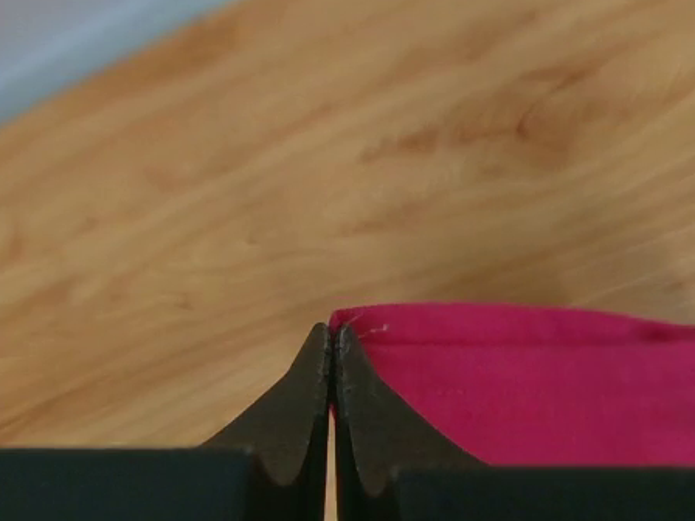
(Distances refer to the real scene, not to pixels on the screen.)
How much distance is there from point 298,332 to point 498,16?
0.693 feet

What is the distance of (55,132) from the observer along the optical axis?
406 mm

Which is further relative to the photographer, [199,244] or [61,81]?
[61,81]

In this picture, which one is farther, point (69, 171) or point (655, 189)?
point (69, 171)

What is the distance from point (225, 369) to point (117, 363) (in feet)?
0.246

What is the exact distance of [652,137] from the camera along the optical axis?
1.030ft

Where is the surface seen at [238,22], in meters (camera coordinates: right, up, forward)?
(-0.069, 0.150, 0.379)

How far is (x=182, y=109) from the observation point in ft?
1.257

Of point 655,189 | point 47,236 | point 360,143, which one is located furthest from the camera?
point 47,236

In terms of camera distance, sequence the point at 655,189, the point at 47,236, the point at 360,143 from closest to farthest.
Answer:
the point at 655,189
the point at 360,143
the point at 47,236

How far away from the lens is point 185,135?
1.249 ft

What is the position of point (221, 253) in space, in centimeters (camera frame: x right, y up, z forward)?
(-7.7, 0.4, 36.7)

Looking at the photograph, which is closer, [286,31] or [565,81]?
[565,81]

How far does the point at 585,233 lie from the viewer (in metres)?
0.318

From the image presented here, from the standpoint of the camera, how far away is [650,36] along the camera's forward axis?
0.319 metres

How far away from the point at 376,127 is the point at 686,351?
0.199m

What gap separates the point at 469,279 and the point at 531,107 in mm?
99

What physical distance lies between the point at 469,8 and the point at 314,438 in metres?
0.316

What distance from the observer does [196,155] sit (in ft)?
1.239

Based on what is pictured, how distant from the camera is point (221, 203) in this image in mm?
370

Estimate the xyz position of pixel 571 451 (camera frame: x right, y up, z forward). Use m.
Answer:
(0.101, -0.086, 0.271)

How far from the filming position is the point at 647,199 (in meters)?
0.312

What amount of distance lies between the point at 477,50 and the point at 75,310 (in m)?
0.296
